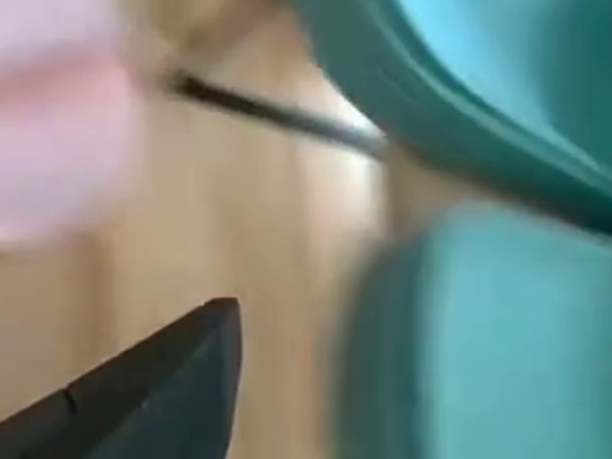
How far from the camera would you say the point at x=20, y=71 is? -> 26 centimeters
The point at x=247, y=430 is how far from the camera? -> 29 centimeters
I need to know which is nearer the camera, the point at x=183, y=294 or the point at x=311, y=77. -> The point at x=183, y=294
